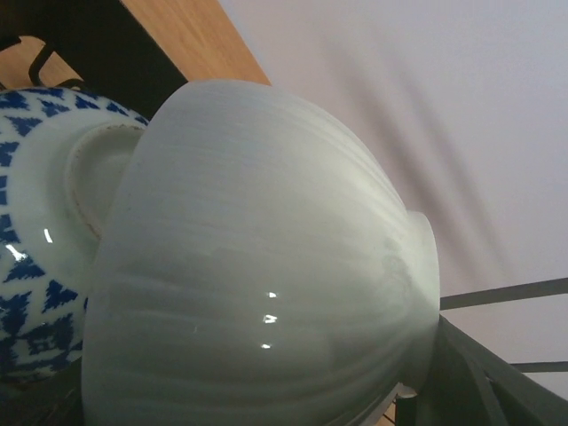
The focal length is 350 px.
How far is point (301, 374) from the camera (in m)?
0.063
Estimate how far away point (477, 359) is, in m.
0.071
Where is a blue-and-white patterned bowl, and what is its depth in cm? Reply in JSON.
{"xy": [67, 141], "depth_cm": 10.8}
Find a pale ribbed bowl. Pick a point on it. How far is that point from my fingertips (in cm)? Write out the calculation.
Where the fingertips would meet: at (283, 334), depth ≈ 9.5 cm
Pale ribbed bowl: at (267, 293), depth ≈ 6.3 cm
Forward = object depth - fingertip depth = 6.3 - 9.5 = -3.2 cm
Right of the fingertips ≈ -0.3 cm
Down from the fingertips ≈ -1.9 cm
Straight-line distance = √(forward² + right² + down²) = √((-3.2)² + (-0.3)² + (-1.9)²) = 3.7 cm
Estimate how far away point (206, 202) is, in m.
0.064
